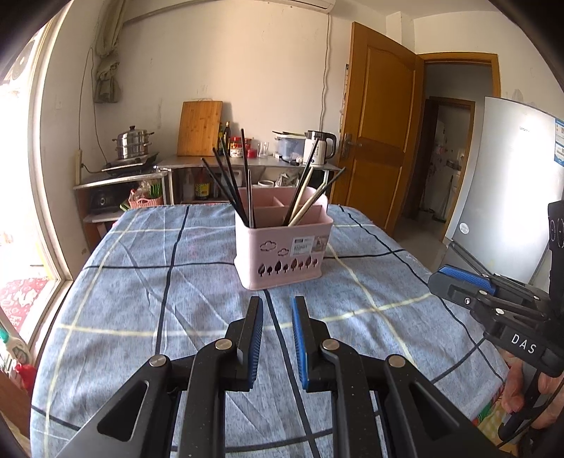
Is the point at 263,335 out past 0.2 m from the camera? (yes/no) Yes.
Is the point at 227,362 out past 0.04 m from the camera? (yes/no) Yes.
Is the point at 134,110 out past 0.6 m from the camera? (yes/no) Yes.
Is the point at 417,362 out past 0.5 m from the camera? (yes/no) No.
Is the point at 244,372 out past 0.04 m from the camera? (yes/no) Yes.
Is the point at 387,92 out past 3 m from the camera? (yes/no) No.
